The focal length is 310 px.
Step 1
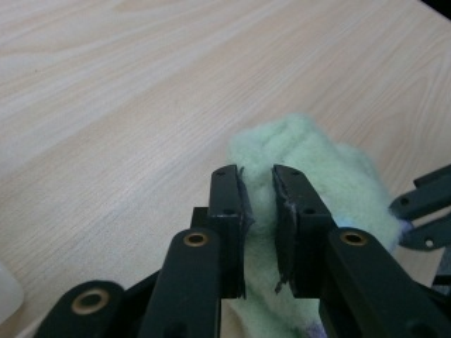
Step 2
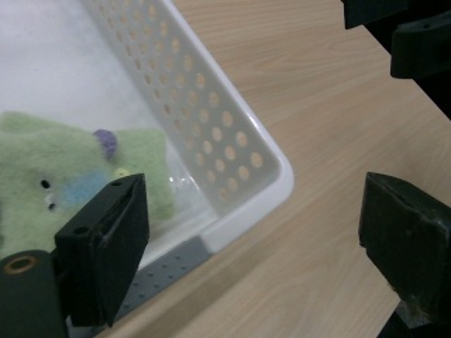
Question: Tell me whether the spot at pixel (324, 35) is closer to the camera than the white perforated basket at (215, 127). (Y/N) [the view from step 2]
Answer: N

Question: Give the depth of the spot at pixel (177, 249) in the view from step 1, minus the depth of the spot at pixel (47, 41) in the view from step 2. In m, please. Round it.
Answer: -0.17 meters

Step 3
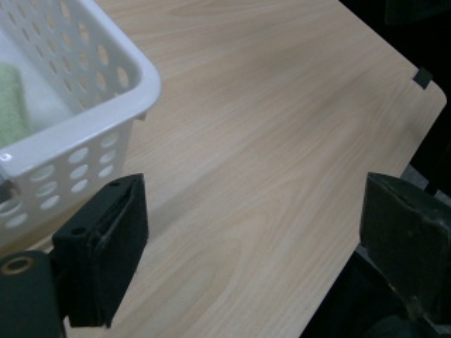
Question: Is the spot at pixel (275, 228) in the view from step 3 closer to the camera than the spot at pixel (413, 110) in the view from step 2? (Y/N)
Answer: Y

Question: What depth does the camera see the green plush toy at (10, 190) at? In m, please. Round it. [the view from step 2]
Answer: 0.13 meters

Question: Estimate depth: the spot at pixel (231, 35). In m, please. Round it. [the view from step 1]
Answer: 0.22 meters

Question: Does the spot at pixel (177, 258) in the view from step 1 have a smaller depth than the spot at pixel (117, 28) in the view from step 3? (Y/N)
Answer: Y

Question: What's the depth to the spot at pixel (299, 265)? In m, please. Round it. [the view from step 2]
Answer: 0.23 meters

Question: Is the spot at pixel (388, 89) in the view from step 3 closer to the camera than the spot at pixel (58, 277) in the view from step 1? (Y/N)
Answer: N

